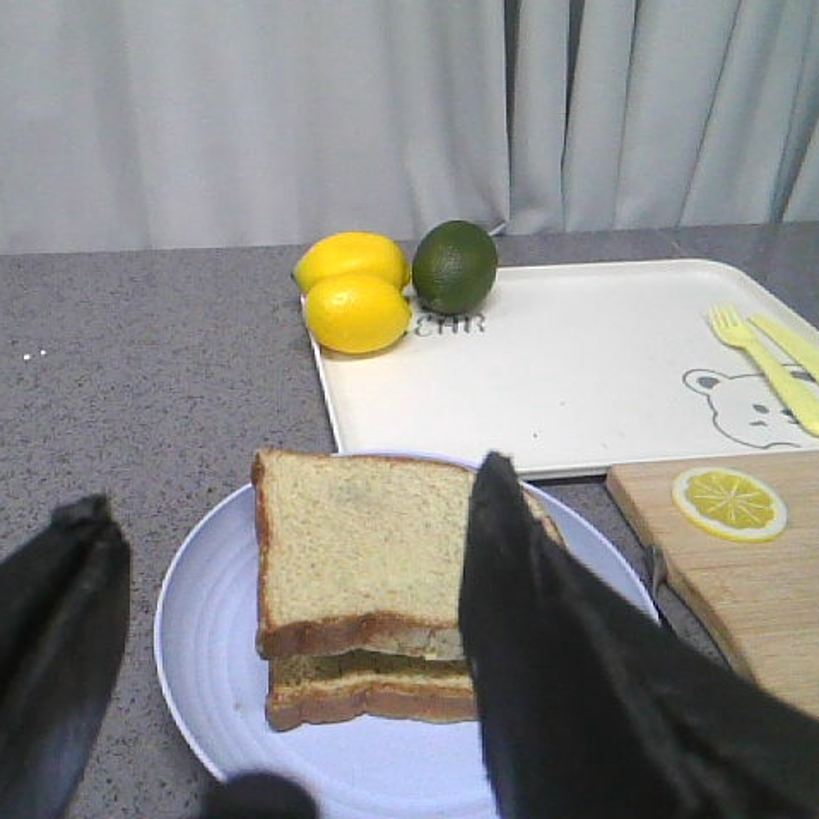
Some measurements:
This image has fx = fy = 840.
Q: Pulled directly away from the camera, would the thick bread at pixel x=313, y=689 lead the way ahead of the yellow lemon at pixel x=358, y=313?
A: no
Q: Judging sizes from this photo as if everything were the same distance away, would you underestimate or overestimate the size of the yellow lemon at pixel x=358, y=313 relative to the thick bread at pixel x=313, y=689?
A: underestimate
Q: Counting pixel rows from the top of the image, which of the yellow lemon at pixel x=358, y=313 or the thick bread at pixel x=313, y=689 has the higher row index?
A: the thick bread
